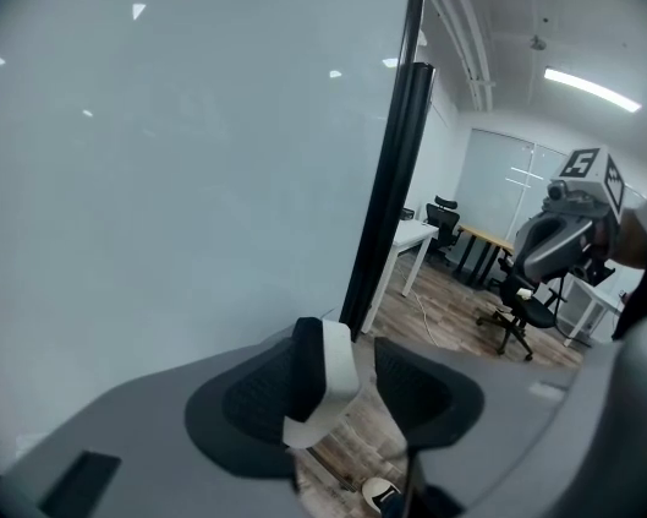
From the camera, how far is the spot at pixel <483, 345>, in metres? 1.266 m
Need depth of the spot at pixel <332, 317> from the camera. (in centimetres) 17.9 cm
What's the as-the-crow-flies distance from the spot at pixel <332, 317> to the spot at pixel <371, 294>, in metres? 0.052 m
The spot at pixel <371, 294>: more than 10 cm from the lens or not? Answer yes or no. yes
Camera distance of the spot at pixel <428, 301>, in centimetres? 178.4 cm
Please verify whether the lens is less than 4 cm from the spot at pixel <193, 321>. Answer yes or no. no
